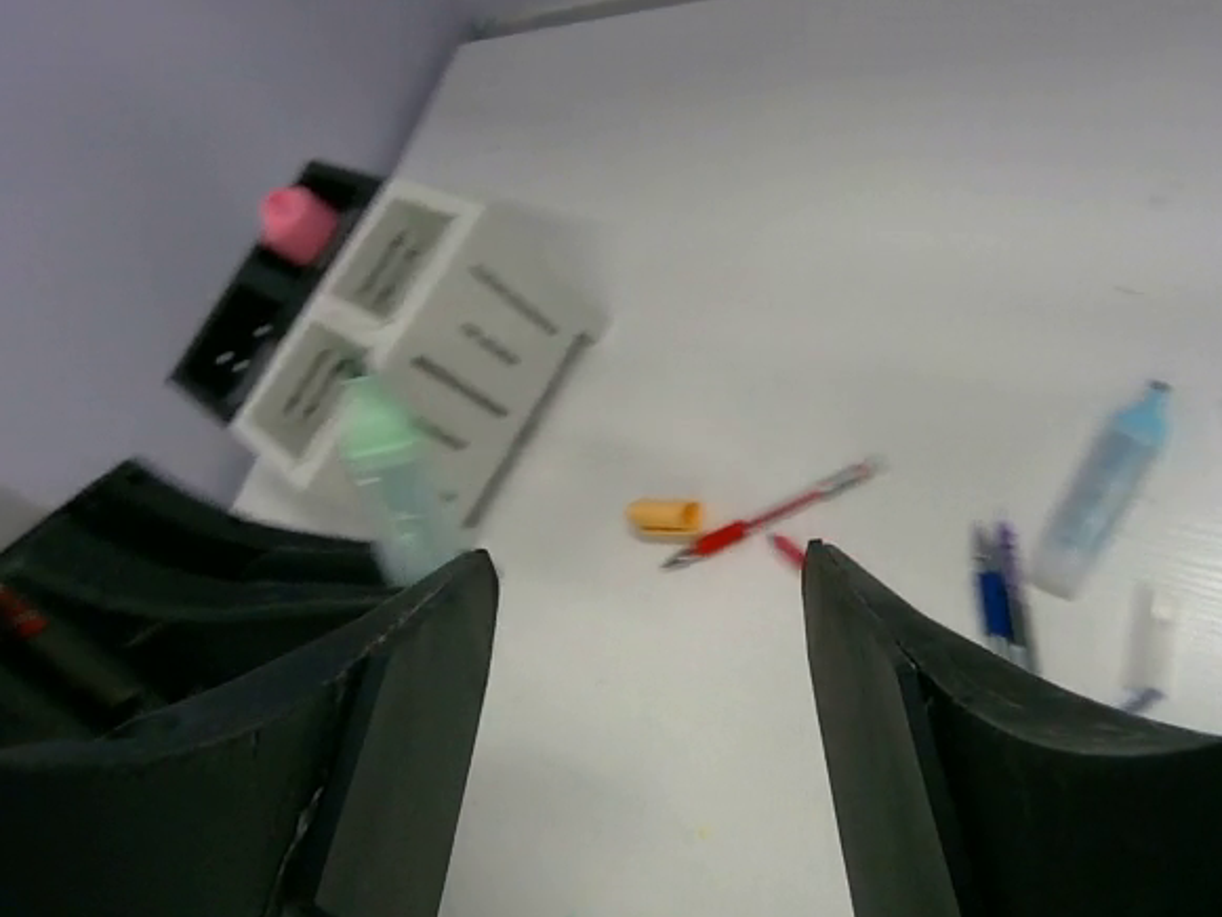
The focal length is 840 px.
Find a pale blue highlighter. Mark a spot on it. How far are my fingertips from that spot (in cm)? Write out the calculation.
Where the fingertips would meet: at (647, 567), depth ≈ 14.9 cm
Pale blue highlighter: at (1124, 453), depth ≈ 36.3 cm
Forward = object depth − fingertip depth = 36.3 − 14.9 = 21.4 cm
Right of the fingertips ≈ 20.2 cm
Down from the fingertips ≈ -2.2 cm
Straight-line distance = √(forward² + right² + down²) = √(21.4² + 20.2² + (-2.2)²) = 29.5 cm
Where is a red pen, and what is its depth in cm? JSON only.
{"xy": [730, 535], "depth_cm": 44.7}
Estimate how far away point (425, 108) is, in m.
0.822
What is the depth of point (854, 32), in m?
0.558
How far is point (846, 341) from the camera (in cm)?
46.5
